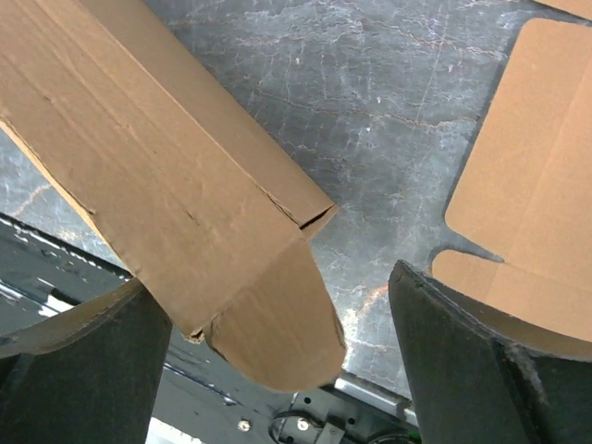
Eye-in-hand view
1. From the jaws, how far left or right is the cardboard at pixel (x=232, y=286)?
0.6 inches to the left
